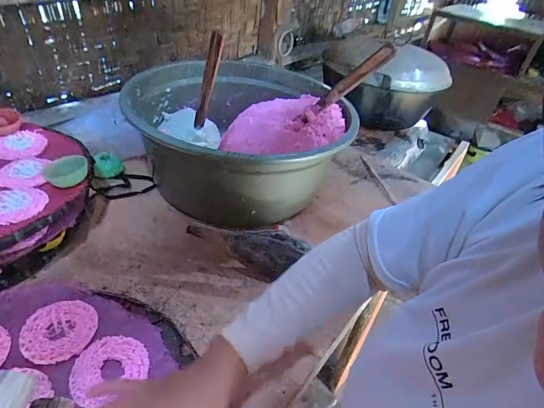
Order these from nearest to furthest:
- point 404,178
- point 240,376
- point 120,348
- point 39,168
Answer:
point 240,376 < point 120,348 < point 39,168 < point 404,178

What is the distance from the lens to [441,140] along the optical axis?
163.4 centimetres

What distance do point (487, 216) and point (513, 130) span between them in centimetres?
259.9

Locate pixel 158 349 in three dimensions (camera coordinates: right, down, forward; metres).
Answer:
(-0.136, 0.173, 0.436)

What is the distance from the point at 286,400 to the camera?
42.5 cm

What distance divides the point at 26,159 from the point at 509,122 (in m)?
2.638

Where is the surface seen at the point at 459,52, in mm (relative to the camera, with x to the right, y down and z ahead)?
(1096, -882, 2133)

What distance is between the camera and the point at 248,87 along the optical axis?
849mm

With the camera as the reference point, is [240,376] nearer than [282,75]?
Yes

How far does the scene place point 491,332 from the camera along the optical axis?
21.5 cm

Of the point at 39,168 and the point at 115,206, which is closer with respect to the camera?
the point at 39,168

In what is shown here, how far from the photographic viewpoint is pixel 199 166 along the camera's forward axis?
548 millimetres

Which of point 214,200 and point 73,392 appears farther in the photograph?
point 214,200

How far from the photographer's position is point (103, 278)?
522 millimetres

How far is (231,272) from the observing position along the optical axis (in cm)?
56.7

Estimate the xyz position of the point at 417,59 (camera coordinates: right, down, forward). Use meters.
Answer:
(0.468, -0.464, 1.177)

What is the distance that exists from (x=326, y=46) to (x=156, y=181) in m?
1.220

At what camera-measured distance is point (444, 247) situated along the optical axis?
0.927 ft

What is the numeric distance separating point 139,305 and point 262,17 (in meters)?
1.153

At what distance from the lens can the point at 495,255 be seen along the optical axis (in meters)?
0.233

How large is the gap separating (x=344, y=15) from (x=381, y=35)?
1.230 ft

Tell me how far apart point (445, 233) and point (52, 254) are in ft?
1.711

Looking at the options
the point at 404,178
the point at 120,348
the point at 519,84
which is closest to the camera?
the point at 120,348
